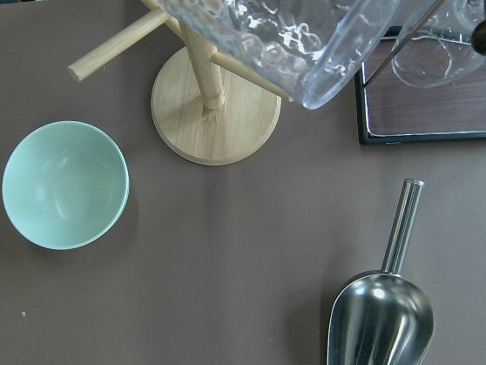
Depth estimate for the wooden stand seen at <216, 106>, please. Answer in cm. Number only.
45.2

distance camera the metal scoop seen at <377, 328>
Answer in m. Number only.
0.407

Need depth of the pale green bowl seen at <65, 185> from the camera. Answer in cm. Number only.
46.1

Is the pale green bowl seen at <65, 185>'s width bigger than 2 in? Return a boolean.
true

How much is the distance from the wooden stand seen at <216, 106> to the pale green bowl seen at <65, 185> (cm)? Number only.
19.4

